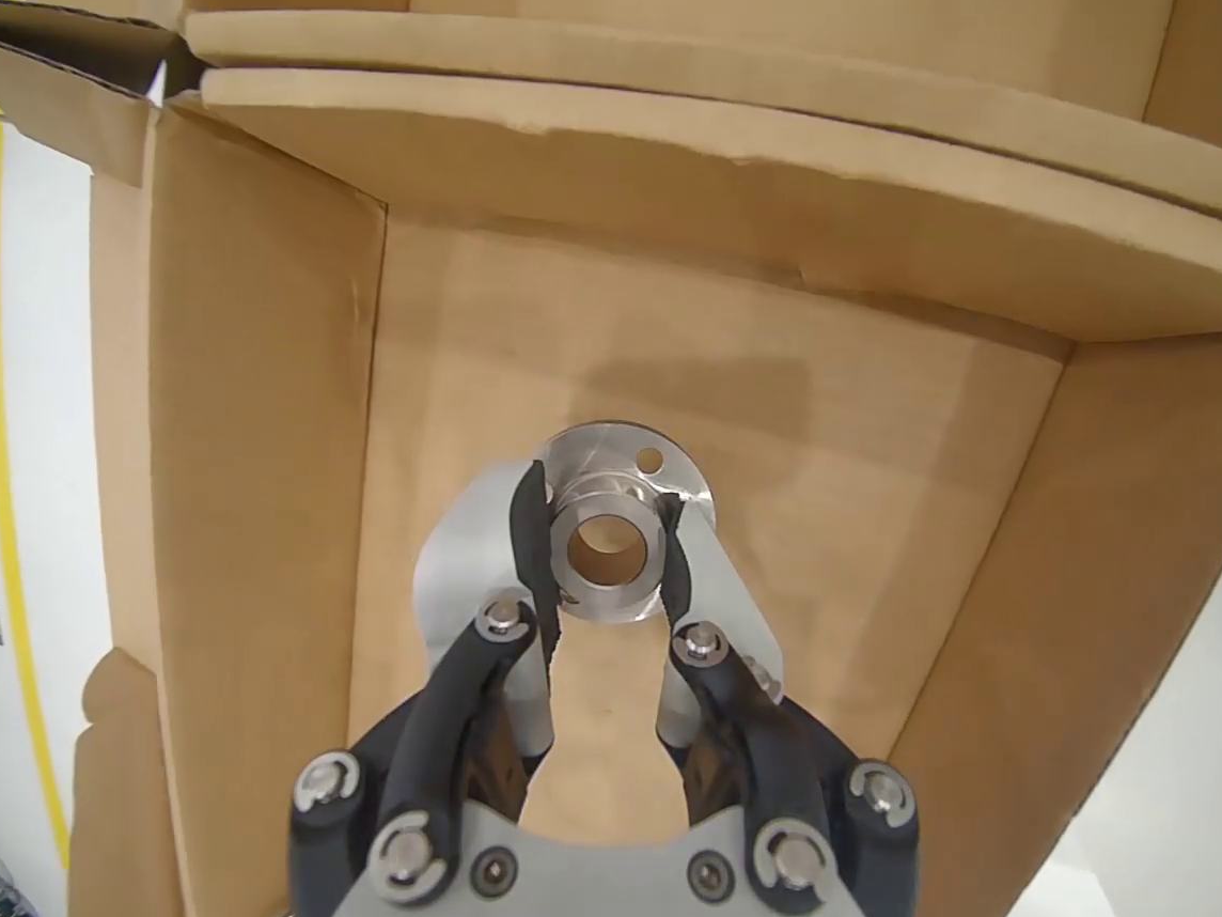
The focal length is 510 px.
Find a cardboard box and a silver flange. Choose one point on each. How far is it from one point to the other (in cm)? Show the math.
Cardboard box: at (982, 405), depth ≈ 13.3 cm
Silver flange: at (606, 472), depth ≈ 12.7 cm
Difference in the image plane ≈ 10.2 cm
Depth difference = 13.3 - 12.7 = 0.6 cm
Total distance = sqrt(difference in the image plane^2 + depth difference^2) = sqrt(10.2^2 + 0.6^2) = 10.2 cm
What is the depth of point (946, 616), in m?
0.149
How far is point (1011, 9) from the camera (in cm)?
11.1
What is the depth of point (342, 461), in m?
0.179
